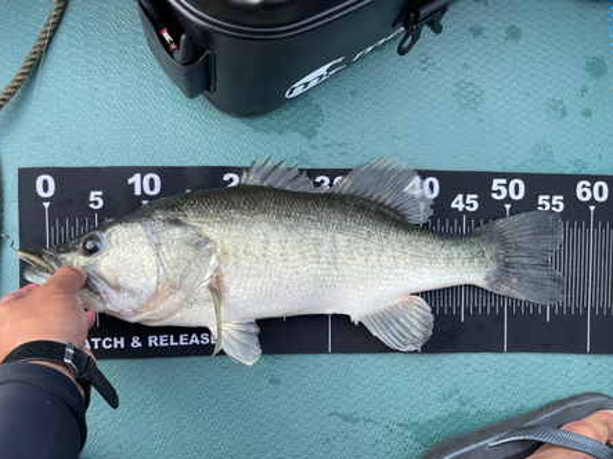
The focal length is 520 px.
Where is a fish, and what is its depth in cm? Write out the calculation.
Location: (300, 257)
Endpoints: (22, 257), (558, 245)
Size in pixels = sqrt((558 - 22)**2 + (257 - 245)**2) = 536 px
Actual size ~ 61.1 cm
Depth = focal length * actual size / size in pixels = 520 * 61.1 / 536 = 59.3 cm
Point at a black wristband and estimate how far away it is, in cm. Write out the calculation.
Location: (71, 361)
Endpoints: (21, 344), (115, 389)
Size in pixels = sqrt((115 - 21)**2 + (389 - 344)**2) = 104 px
Actual size ~ 8.8 cm
Depth = focal length * actual size / size in pixels = 520 * 8.8 / 104 = 44.0 cm
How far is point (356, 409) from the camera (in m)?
0.677
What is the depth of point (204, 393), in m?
0.664
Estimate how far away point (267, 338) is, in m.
0.669
